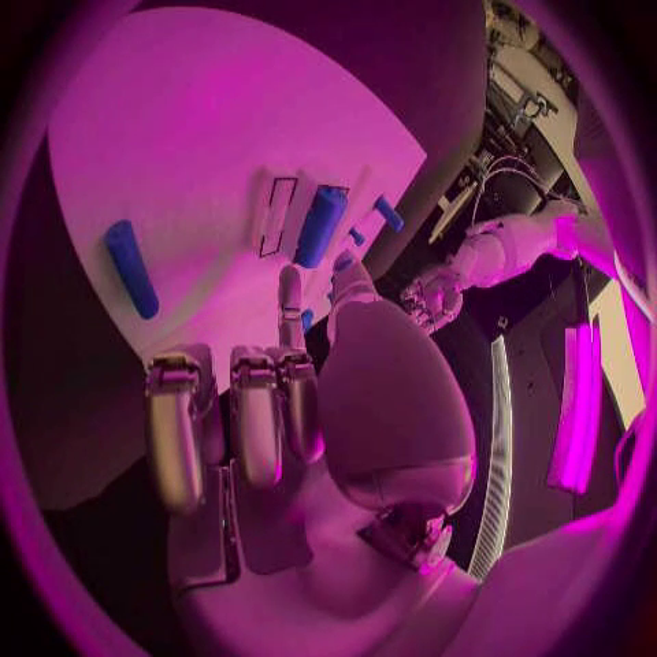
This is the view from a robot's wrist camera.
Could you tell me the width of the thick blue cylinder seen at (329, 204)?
0.024 m.

